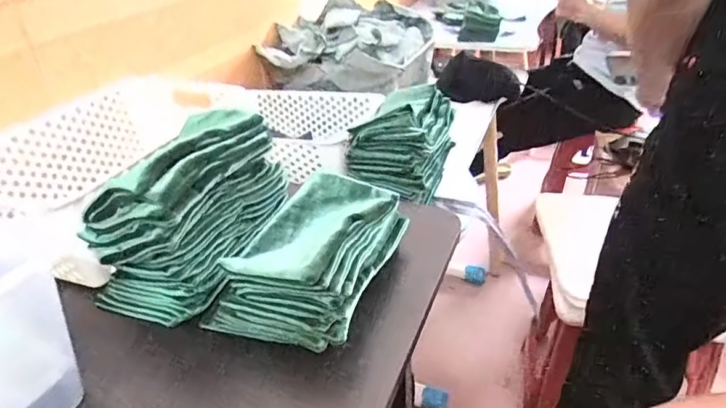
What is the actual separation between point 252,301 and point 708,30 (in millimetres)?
477

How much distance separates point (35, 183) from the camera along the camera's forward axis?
0.60m

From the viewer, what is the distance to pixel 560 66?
1.51m

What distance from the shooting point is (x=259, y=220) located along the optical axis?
521mm

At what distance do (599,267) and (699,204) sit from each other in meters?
0.16

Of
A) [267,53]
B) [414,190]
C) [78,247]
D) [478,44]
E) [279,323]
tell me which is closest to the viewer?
[279,323]

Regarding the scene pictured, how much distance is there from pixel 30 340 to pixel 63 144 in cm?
36.0

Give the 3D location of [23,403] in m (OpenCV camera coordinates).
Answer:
(-0.235, 0.138, 0.338)

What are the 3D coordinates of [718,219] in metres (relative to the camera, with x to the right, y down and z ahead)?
(0.447, 0.020, 0.614)

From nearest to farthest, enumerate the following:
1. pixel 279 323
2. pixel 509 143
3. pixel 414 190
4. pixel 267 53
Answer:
pixel 279 323
pixel 414 190
pixel 267 53
pixel 509 143

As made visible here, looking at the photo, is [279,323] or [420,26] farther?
[420,26]

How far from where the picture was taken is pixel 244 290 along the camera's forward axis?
412 mm

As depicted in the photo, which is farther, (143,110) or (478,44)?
(478,44)

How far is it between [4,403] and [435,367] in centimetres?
116.0

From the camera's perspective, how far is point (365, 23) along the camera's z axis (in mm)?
1013

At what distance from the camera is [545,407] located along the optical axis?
1.10 metres

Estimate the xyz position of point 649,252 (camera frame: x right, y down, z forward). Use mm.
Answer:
(392, 67, 669)

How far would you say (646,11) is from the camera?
0.49 m

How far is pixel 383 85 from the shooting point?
92.7cm

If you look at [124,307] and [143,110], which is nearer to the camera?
[124,307]

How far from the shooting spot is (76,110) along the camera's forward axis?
641 mm

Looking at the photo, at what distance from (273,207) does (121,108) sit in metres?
0.33

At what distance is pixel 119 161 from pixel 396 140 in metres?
0.40
